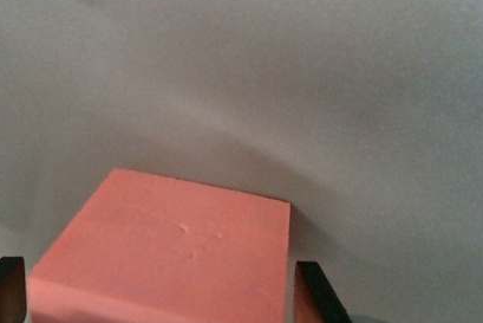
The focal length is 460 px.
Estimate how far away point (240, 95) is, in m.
0.143
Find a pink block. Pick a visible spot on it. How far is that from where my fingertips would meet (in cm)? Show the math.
Where the fingertips would meet: pixel (160, 283), depth ≈ 16.4 cm
Pink block: pixel (157, 291), depth ≈ 10.8 cm
Forward = object depth - fingertip depth = 10.8 - 16.4 = -5.6 cm
Right of the fingertips ≈ 0.3 cm
Down from the fingertips ≈ -1.9 cm
Straight-line distance = √(forward² + right² + down²) = √((-5.6)² + 0.3² + (-1.9)²) = 5.9 cm
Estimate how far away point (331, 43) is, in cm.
13.2
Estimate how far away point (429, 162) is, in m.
0.138
